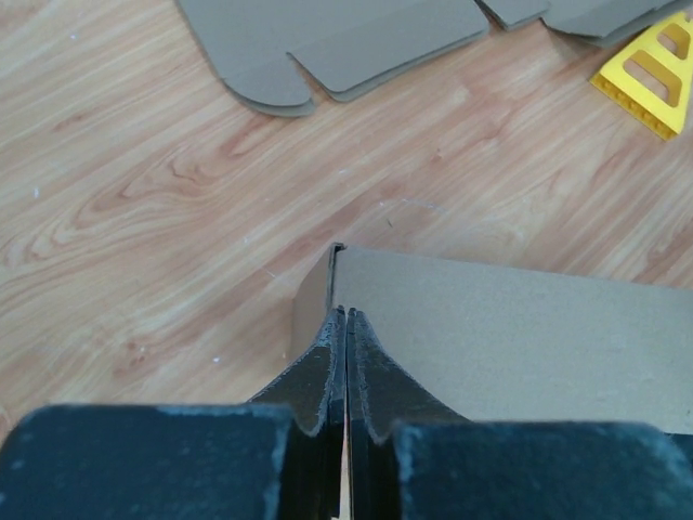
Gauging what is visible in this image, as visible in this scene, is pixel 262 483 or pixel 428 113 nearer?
pixel 262 483

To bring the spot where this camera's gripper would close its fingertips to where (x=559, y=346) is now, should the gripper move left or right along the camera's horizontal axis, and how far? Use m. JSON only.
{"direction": "right", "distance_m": 0.085}

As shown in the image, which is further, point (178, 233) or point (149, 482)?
point (178, 233)

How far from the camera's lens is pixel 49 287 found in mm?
322

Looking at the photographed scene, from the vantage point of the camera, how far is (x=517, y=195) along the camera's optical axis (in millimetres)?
401

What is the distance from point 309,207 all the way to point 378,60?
0.444ft

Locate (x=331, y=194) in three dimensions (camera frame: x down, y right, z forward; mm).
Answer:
(-52, -12, 371)

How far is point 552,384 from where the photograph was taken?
179mm

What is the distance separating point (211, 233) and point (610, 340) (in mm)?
267

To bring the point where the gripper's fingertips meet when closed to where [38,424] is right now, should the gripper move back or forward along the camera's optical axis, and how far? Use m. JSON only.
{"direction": "back", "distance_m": 0.116}

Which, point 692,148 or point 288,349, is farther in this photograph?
point 692,148

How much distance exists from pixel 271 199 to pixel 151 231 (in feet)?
0.30

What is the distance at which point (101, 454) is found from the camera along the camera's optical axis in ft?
0.10

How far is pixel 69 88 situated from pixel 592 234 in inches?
17.34

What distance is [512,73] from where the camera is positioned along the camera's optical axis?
0.42 metres

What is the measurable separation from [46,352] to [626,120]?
0.52m

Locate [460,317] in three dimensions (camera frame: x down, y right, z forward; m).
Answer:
(0.023, 0.045, 0.182)

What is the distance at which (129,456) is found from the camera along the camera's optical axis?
0.103 feet

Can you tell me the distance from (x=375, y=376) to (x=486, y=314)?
0.350 ft

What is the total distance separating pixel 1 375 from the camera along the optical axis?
307mm

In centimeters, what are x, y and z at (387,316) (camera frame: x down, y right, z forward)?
(2.1, 1.5, 17.6)

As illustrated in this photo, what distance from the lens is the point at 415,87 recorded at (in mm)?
403

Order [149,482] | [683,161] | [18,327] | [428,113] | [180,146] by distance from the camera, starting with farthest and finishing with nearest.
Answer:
[683,161]
[428,113]
[180,146]
[18,327]
[149,482]

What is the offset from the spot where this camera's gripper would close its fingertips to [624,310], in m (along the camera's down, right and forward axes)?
(0.003, 0.120, 0.051)

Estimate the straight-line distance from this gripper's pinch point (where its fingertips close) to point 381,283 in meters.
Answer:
0.04

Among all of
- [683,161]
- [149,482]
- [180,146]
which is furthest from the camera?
[683,161]

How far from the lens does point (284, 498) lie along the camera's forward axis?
0.112 ft
